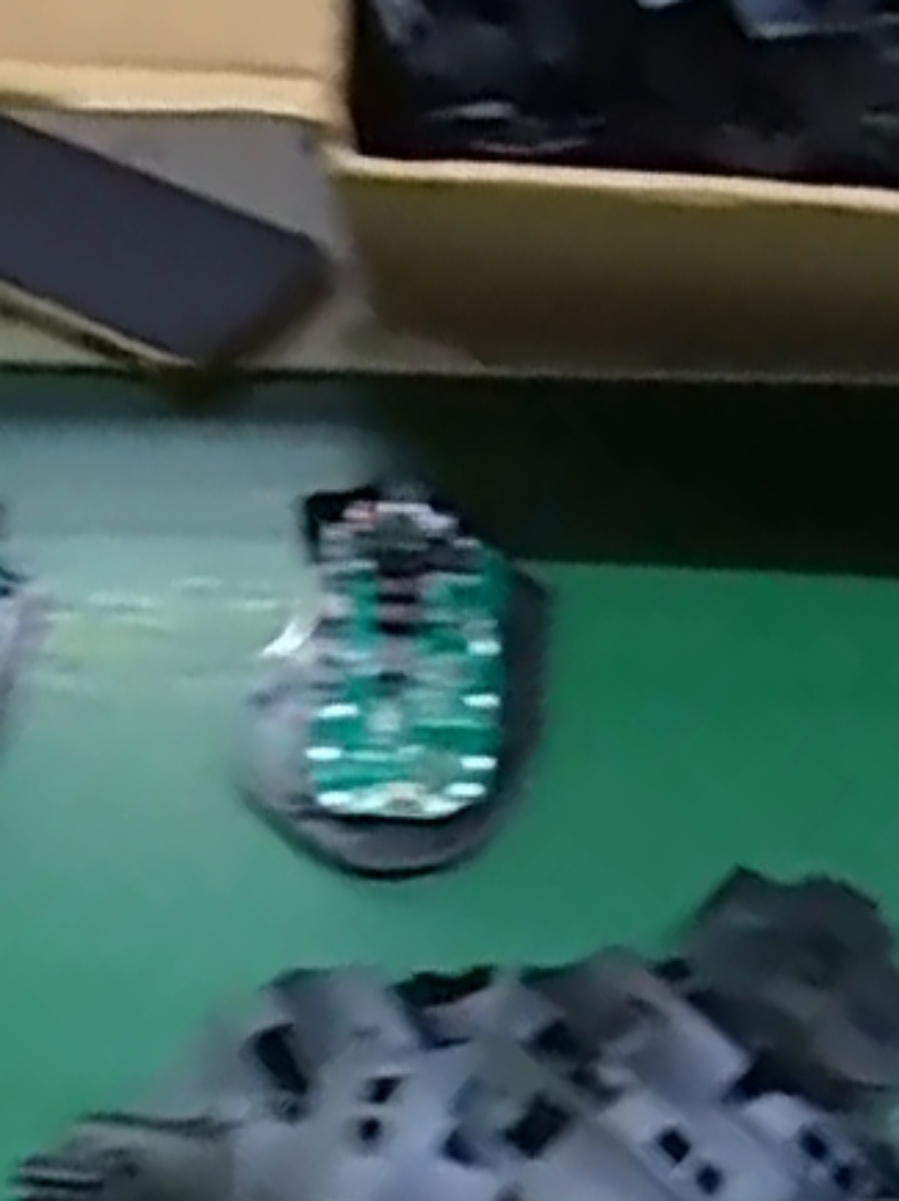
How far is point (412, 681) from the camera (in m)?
0.42
